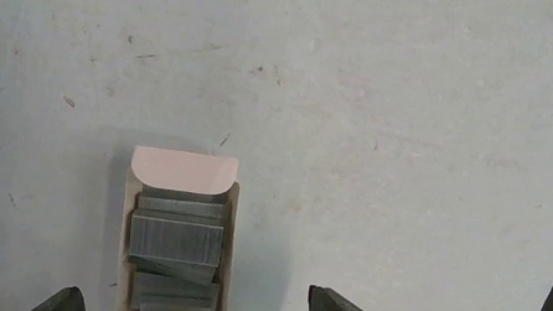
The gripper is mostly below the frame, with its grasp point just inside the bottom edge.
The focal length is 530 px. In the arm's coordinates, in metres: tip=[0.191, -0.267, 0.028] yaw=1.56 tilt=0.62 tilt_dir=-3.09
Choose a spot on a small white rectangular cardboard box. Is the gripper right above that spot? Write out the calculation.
Small white rectangular cardboard box: pixel (170, 170)
Where the gripper would land: (197, 284)
Error right in the picture ≈ -0.007 m
Error up in the picture ≈ 0.034 m
Picture right, in the arm's axes = (cos(yaw), sin(yaw)) = (cos(1.56), sin(1.56)) = (0.011, 1.000)
Picture up, in the arm's axes = (-sin(yaw), cos(yaw)) = (-1.000, 0.011)
Move = error right × picture right + error up × picture up = -0.007 × (0.011, 1.000) + 0.034 × (-1.000, 0.011) = (-0.034, -0.007) m
Goal = tip + move = (0.191, -0.267) + (-0.034, -0.007) = (0.157, -0.274) m
Length of the move = √((-0.034)² + (-0.007)²) = 0.035 m
Lined up (within 0.02 m)? 0.035 ≥ 0.02, so no
